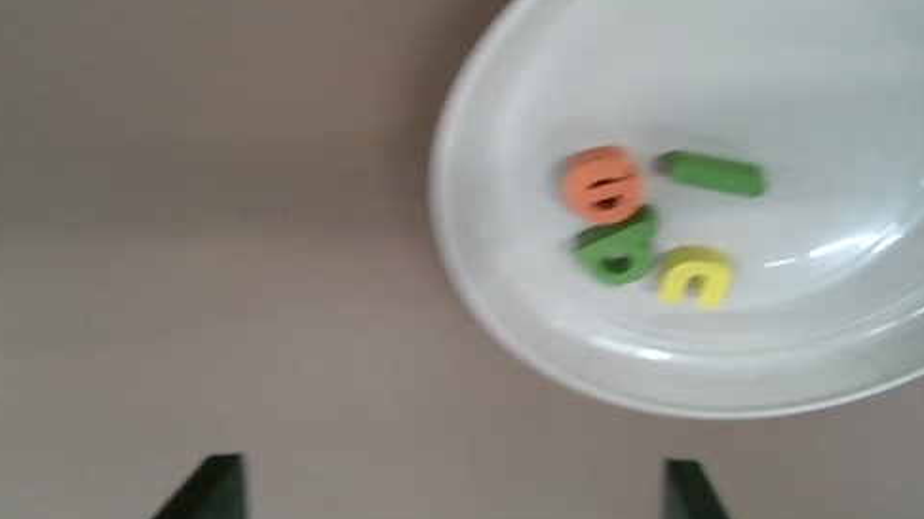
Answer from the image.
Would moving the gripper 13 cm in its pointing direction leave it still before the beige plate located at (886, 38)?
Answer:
no
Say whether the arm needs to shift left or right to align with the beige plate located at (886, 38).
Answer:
right
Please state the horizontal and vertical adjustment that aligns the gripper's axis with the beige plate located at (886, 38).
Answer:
right: 11.9 cm / up: 10.3 cm
